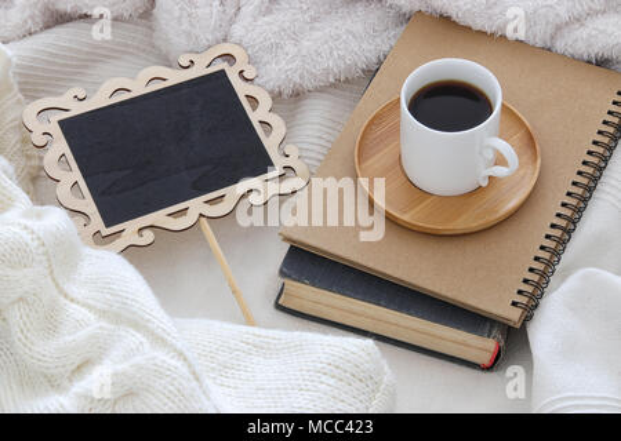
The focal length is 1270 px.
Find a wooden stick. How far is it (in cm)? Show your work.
Pixel: (227, 270)
Edges: (202, 217), (253, 325)
Size in pixels = √((253 - 202)² + (325 - 217)²) = 119 px
Physical size ≈ 7.9 cm
Depth = focal length · physical size / size in pixels = 1270 · 7.9 / 119 = 84.3 cm
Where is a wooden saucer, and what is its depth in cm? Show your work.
Pixel: (445, 207)
Edges: (356, 168), (533, 186)
Size in pixels = √((533 - 356)² + (186 - 168)²) = 178 px
Physical size ≈ 11.5 cm
Depth = focal length · physical size / size in pixels = 1270 · 11.5 / 178 = 82.1 cm
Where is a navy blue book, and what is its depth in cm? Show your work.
Pixel: (387, 310)
Edges: (282, 274), (503, 349)
Size in pixels = √((503 - 282)² + (349 - 274)²) = 233 px
Physical size ≈ 15.1 cm
Depth = focal length · physical size / size in pixels = 1270 · 15.1 / 233 = 82.3 cm
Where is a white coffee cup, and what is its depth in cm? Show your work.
Pixel: (453, 148)
Edges: (447, 58), (457, 193)
Size in pixels = √((457 - 447)² + (193 - 58)²) = 135 px
Physical size ≈ 8.5 cm
Depth = focal length · physical size / size in pixels = 1270 · 8.5 / 135 = 80.0 cm
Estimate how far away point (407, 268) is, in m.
0.807
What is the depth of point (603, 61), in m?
0.882
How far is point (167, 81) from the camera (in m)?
0.877
